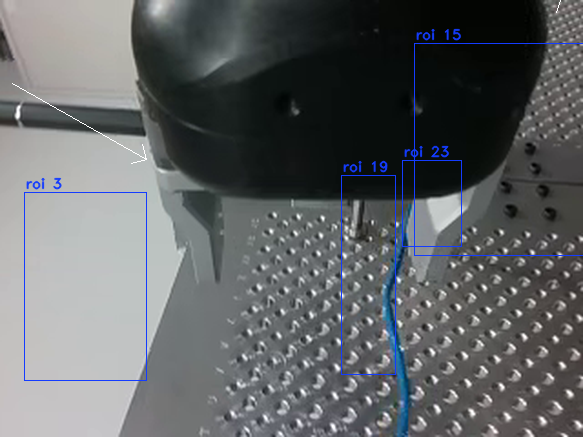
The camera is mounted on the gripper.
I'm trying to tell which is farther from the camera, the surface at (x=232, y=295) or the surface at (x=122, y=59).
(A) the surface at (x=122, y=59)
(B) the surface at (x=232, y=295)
A
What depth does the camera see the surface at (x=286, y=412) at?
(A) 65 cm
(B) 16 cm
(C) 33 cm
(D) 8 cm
C
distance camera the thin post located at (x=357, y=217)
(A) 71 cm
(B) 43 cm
B
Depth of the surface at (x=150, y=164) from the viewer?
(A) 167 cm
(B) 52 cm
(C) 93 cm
A
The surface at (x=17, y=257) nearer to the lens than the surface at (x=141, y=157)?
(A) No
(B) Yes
B
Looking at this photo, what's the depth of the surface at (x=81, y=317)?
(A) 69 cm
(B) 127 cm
B
